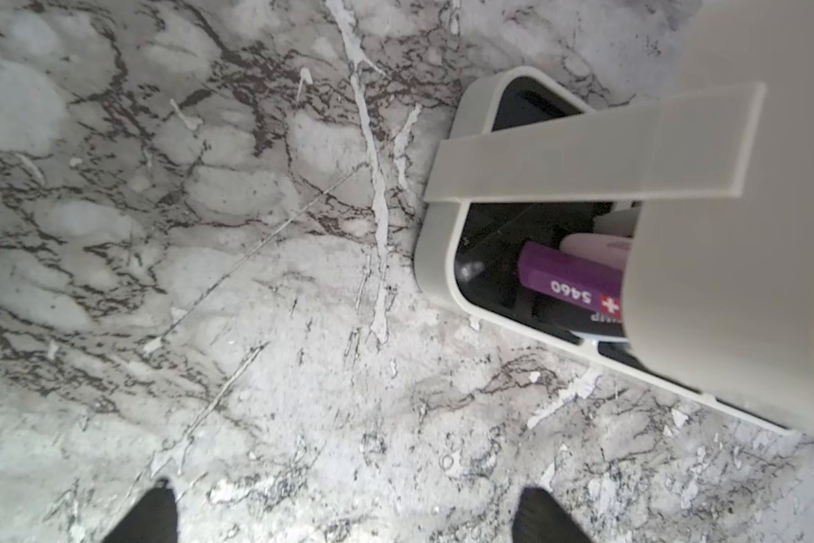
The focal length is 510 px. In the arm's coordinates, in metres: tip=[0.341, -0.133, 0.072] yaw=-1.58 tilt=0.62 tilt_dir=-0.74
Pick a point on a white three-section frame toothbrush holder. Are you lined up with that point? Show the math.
White three-section frame toothbrush holder: at (789, 277)
Spot straight below the gripper: (247, 402)
Offset right in the image ≈ 0.051 m
Offset up in the image ≈ 0.043 m
Image right, in the arm's axes = (cos(yaw), sin(yaw)) = (cos(-1.58), sin(-1.58)) = (-0.009, -1.000)
Image up, in the arm's axes = (-sin(yaw), cos(yaw)) = (1.000, -0.009)
Move = offset right × image right + offset up × image up = 0.051 × (-0.009, -1.000) + 0.043 × (1.000, -0.009) = (0.043, -0.051) m
Target = tip + move = (0.341, -0.133) + (0.043, -0.051) = (0.384, -0.184) m
Length of the move = √(0.043² + (-0.051)²) = 0.067 m
Lined up (within 0.02 m)? 0.067 ≥ 0.02, so no
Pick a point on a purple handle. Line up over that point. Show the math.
Purple handle: at (566, 277)
Spot straight below the gripper: (247, 402)
Offset right in the image ≈ 0.086 m
Offset up in the image ≈ 0.035 m
Image right, in the arm's axes = (cos(yaw), sin(yaw)) = (cos(-1.58), sin(-1.58)) = (-0.009, -1.000)
Image up, in the arm's axes = (-sin(yaw), cos(yaw)) = (1.000, -0.009)
Move = offset right × image right + offset up × image up = 0.086 × (-0.009, -1.000) + 0.035 × (1.000, -0.009) = (0.034, -0.086) m
Target = tip + move = (0.341, -0.133) + (0.034, -0.086) = (0.375, -0.219) m
Length of the move = √(0.034² + (-0.086)²) = 0.092 m
Lined up to begin with (within 0.02 m)? 0.092 ≥ 0.02, so no
